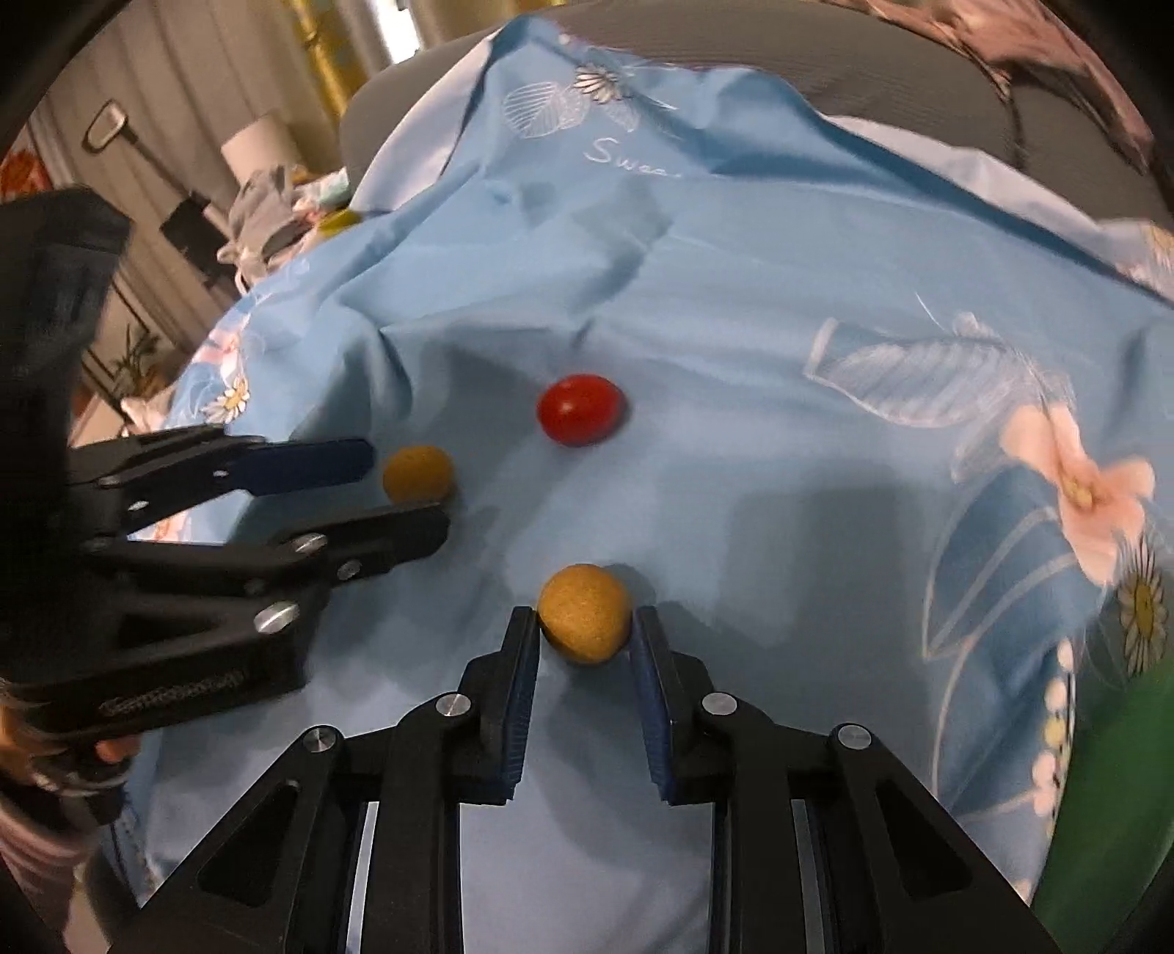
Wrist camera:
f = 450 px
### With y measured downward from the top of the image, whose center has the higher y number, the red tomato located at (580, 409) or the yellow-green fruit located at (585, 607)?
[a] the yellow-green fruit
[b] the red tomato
[a]

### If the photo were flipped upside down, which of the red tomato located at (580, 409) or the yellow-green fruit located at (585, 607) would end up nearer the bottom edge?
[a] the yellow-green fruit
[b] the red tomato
[b]

